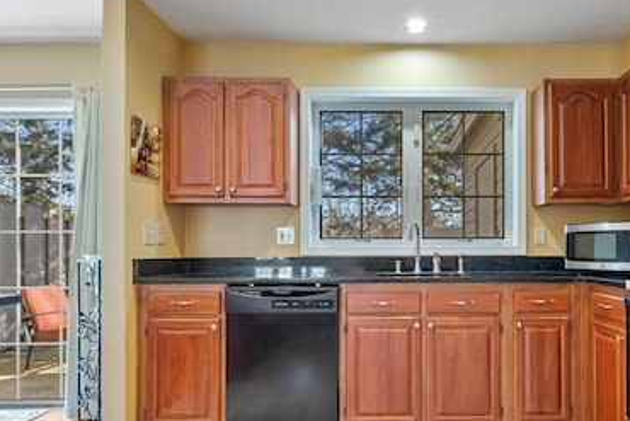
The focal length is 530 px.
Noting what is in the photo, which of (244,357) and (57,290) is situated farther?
(57,290)

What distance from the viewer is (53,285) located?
4014 millimetres

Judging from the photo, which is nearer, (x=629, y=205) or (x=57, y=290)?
(x=629, y=205)

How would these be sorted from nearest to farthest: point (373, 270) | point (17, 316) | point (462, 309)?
point (462, 309) → point (373, 270) → point (17, 316)

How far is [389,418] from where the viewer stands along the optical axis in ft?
9.26

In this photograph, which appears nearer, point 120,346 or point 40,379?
point 120,346

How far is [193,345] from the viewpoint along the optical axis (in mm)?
2992

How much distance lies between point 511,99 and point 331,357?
2020mm

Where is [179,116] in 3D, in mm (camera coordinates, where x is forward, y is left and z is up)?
(3355, 772, 546)

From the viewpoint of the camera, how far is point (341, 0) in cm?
293

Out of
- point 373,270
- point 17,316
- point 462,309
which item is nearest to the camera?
point 462,309

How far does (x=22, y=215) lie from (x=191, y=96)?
1544mm

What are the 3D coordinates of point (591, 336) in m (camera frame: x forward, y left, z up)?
(2.64, -1.49, -0.68)

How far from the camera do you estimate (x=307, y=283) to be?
292cm

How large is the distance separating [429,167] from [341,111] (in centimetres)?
70

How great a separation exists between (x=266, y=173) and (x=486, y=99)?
1.51m

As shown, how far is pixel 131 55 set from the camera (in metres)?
3.01

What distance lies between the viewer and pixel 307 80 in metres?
3.55

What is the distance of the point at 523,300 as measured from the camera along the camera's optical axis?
2.76m

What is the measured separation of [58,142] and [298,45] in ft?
5.80

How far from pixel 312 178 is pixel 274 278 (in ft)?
2.79

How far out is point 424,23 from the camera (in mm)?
3124

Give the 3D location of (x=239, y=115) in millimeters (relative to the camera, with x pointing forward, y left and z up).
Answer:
(3314, 427, 561)
